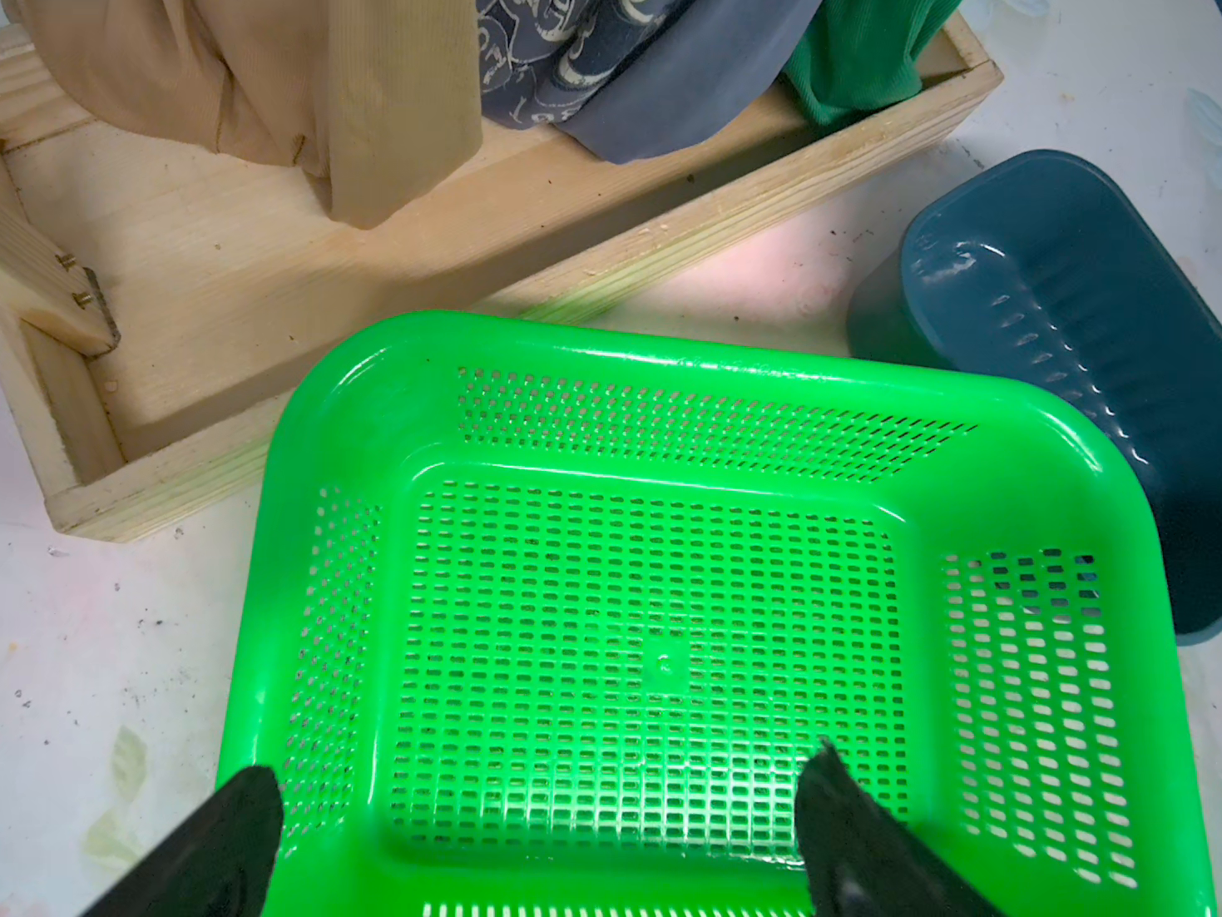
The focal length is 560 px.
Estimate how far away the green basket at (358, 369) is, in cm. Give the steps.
Real span: about 36.4 cm
Edge pixels: (243, 614), (1171, 614)
Apparent span = 1171 - 243 = 928 px
Depth = focal length * real span / apparent span = 560 * 36.4 / 928 = 22.0 cm
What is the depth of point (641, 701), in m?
0.29
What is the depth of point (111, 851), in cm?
26.1
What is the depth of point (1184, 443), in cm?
33.5
